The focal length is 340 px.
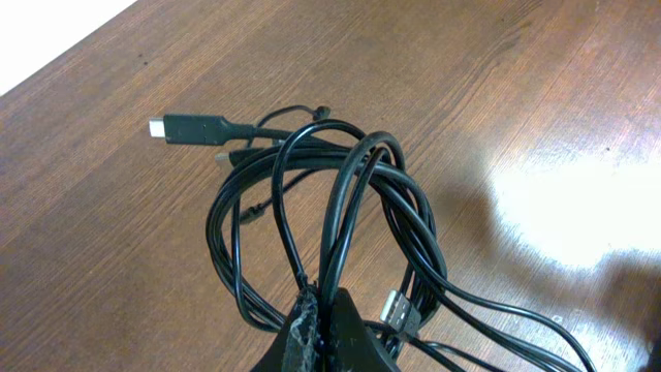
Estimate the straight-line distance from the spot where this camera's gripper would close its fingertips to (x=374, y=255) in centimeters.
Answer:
26.9

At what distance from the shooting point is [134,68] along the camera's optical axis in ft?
1.328

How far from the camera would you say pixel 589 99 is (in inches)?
17.47

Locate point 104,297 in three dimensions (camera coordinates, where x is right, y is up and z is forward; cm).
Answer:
(-22.1, -10.8, 32.4)

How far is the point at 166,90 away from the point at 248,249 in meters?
0.217

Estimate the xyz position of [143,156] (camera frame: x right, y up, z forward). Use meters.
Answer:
(-0.210, 0.033, 0.372)

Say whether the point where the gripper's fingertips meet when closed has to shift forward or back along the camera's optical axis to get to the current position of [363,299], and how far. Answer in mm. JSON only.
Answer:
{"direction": "forward", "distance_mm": 247}

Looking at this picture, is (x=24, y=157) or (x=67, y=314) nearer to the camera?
(x=67, y=314)

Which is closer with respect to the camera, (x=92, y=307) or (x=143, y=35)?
(x=92, y=307)

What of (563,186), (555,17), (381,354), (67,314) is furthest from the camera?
(555,17)

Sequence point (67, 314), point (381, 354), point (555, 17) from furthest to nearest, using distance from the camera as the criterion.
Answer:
point (555, 17) → point (67, 314) → point (381, 354)

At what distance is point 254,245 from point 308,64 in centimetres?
23.4

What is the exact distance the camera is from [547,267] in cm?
36.9

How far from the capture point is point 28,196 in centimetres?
34.8

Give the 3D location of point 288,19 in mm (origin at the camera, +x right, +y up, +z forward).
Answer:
(-57, 224, 446)

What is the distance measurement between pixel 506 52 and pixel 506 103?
8.4cm

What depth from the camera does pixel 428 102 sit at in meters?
0.422

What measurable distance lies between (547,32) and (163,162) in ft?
1.781

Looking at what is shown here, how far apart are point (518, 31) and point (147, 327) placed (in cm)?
58.7

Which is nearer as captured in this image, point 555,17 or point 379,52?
point 379,52

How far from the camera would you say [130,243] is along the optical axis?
342 mm

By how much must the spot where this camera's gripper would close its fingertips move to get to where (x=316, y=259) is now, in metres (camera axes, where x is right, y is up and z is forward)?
(-0.014, -0.042, 0.254)

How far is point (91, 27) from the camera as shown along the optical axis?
1.352 feet

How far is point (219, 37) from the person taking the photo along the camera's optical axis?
42.8 centimetres

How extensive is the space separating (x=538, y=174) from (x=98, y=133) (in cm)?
51.6

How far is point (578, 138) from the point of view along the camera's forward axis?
0.423 metres

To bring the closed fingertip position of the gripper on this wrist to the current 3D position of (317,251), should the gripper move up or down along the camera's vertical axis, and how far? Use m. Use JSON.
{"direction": "down", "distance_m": 0.035}
